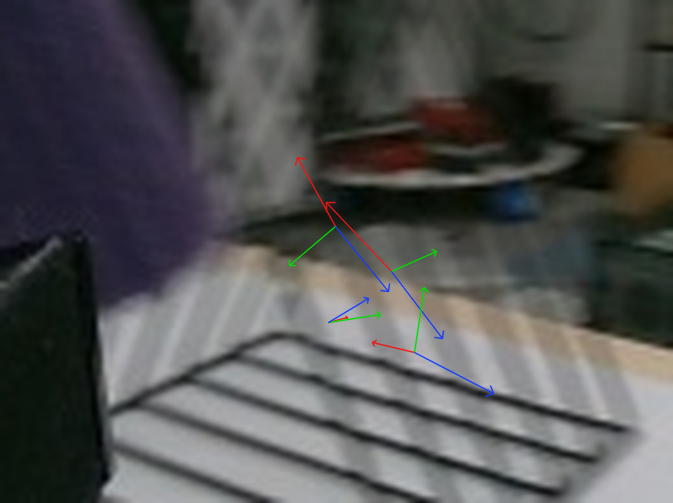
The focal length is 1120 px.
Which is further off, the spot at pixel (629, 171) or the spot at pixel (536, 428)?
the spot at pixel (629, 171)
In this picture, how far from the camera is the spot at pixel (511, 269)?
roughly 269 centimeters
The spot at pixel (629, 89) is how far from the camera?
roughly 350 centimeters
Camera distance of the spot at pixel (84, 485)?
roughly 10 centimeters
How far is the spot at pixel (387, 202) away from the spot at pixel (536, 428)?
roughly 273 centimeters
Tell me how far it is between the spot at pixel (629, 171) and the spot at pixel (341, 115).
roughly 93 centimeters
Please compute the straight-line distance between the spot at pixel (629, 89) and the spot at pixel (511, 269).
roughly 111 centimeters
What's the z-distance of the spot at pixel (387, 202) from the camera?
roughly 318 centimeters
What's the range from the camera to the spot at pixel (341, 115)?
roughly 332 centimeters
